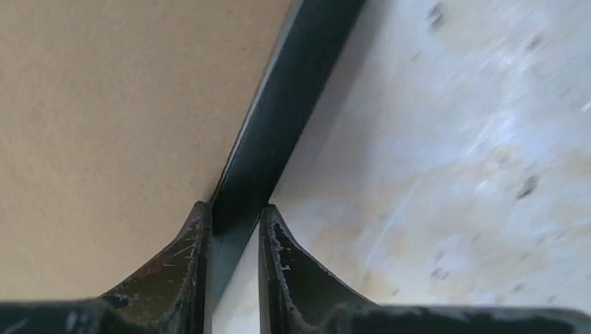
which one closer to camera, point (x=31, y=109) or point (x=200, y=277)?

Going with point (x=200, y=277).

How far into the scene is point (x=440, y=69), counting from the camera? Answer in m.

Depth: 0.130 m.

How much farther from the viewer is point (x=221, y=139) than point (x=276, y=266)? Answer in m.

Roughly 0.059 m farther from the camera.

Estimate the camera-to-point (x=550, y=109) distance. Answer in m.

About 0.129 m.

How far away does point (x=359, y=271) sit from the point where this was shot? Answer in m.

The depth is 0.162 m.

